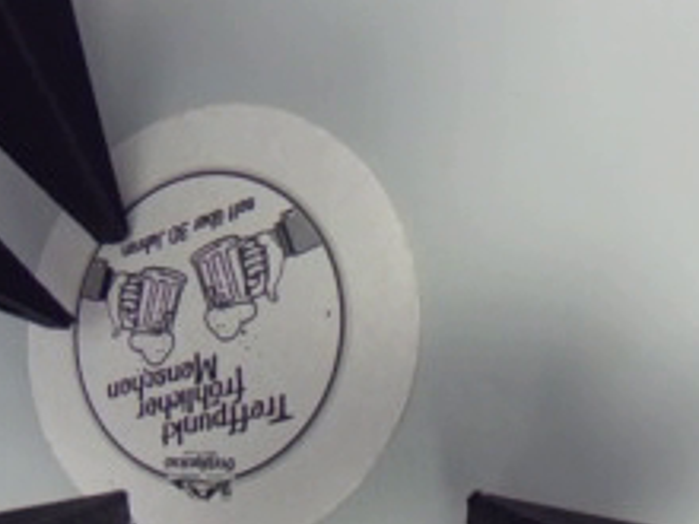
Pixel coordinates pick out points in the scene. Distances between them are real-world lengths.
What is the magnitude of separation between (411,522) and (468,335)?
1.52 inches

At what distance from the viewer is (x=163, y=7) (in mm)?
179

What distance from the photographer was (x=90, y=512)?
9.9cm

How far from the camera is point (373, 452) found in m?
0.141

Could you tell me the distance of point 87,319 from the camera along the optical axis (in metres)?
0.170

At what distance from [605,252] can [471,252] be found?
0.026m

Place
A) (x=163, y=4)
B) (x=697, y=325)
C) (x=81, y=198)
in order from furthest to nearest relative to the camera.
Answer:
1. (x=163, y=4)
2. (x=81, y=198)
3. (x=697, y=325)

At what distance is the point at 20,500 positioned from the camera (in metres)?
0.169

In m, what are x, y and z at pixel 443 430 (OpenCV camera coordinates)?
(0.018, 0.033, 0.138)

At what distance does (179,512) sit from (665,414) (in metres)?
0.105

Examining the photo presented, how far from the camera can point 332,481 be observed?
0.143 meters

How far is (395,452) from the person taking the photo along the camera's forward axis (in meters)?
0.140

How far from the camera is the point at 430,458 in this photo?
0.137m

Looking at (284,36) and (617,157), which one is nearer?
(617,157)

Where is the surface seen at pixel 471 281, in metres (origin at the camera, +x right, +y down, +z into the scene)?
(0.024, 0.004, 0.141)

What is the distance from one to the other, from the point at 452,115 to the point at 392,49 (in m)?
0.021

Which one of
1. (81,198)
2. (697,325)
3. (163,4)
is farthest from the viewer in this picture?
(163,4)

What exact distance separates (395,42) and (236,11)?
0.141 feet

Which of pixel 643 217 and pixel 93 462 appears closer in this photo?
pixel 643 217

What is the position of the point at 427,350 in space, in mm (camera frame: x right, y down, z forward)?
(15, 17, 141)

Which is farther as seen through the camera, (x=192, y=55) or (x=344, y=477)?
(x=192, y=55)

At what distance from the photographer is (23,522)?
8.3 cm

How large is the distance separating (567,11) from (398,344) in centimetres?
7.9
